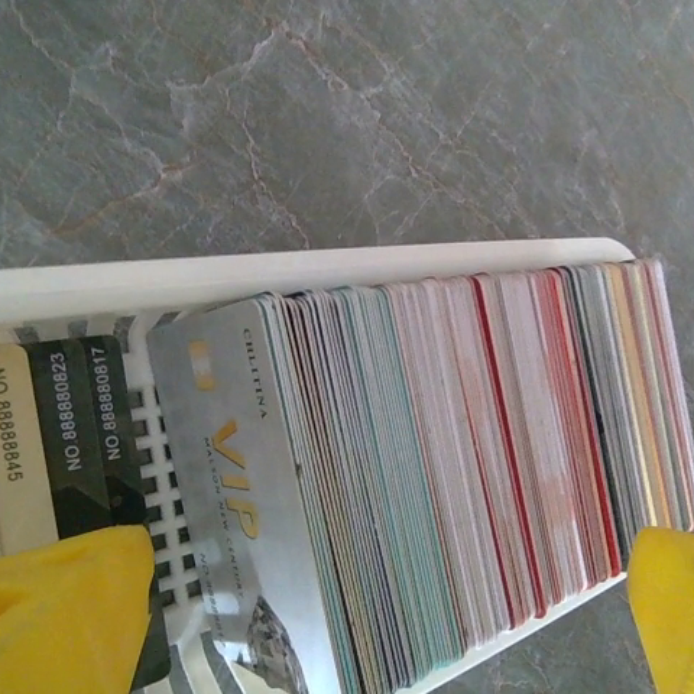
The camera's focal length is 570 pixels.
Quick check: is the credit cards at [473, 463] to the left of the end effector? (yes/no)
no
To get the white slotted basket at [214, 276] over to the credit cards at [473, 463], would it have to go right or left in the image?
right
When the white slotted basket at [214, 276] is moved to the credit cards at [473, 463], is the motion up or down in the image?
down
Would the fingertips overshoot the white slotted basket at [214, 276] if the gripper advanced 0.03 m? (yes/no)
no
